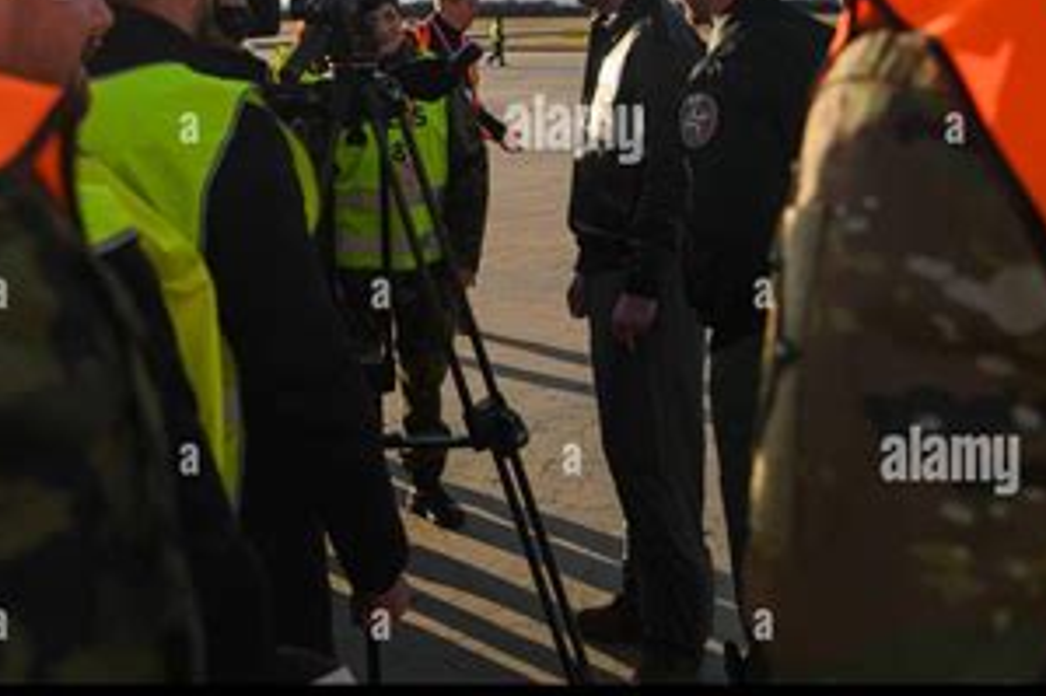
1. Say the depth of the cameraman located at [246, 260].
3.43 m
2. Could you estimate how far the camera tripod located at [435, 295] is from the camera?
4.55 m
